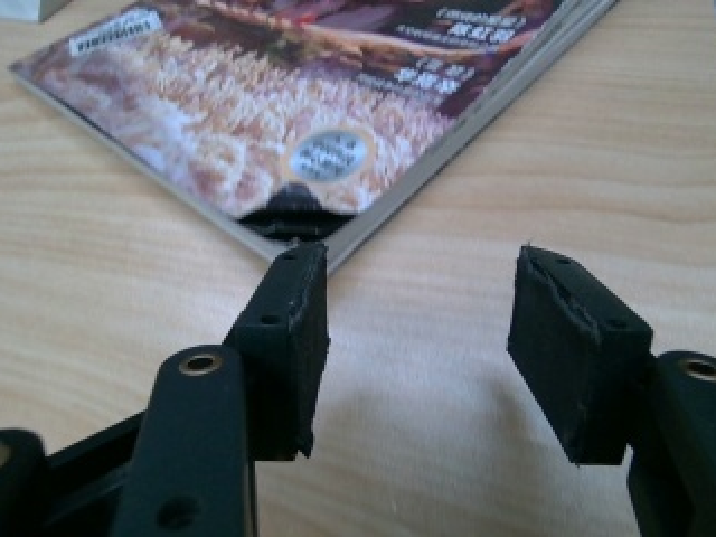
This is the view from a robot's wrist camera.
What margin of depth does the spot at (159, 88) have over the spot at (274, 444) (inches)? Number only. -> 4.4
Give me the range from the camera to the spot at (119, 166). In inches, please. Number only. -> 7.1
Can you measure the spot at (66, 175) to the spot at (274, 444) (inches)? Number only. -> 5.9
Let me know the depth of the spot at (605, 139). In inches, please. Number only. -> 6.2
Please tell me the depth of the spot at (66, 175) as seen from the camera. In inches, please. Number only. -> 7.1
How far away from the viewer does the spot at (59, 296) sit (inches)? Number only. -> 5.8
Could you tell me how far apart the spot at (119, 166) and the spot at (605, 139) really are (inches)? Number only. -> 6.7
